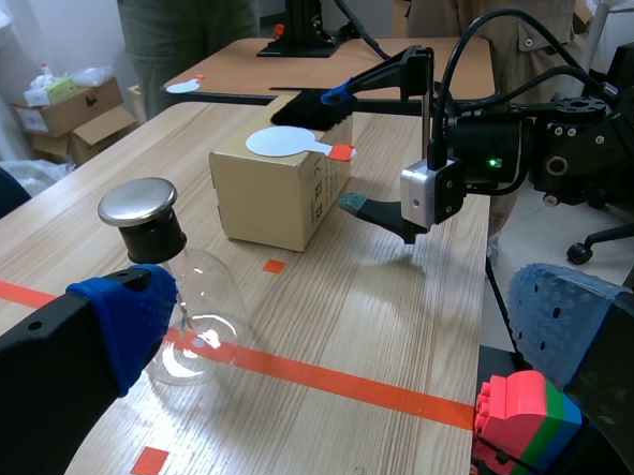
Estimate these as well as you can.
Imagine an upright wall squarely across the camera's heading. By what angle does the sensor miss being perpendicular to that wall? 52 deg
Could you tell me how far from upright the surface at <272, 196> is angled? 3 deg
